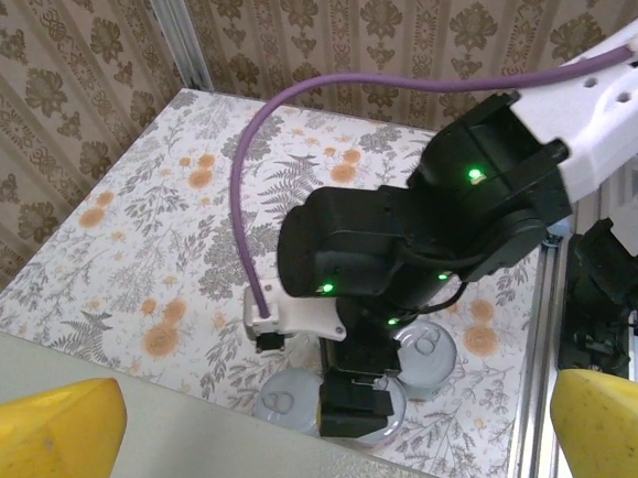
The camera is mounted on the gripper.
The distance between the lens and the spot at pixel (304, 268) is 0.25 m.
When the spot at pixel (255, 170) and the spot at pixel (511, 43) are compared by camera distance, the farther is the spot at pixel (255, 170).
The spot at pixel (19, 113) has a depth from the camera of 0.61 m.
